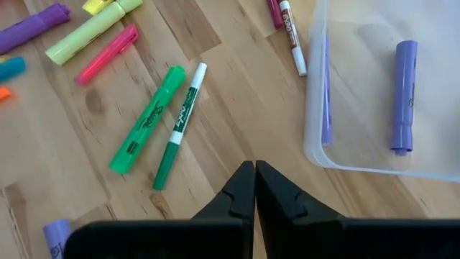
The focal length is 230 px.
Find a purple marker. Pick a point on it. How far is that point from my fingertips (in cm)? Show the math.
Where the fingertips would meet: pixel (257, 169), depth ≈ 10.9 cm
Purple marker: pixel (405, 97), depth ≈ 22.7 cm
Ahead = object depth − fingertip depth = 22.7 − 10.9 = 11.8 cm
Right of the fingertips ≈ 15.7 cm
Down from the fingertips ≈ -5.0 cm
Distance = √(ahead² + right² + down²) = √(11.8² + 15.7² + (-5.0)²) = 20.3 cm
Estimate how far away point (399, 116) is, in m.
0.225
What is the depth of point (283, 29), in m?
0.262
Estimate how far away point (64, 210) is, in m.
0.220
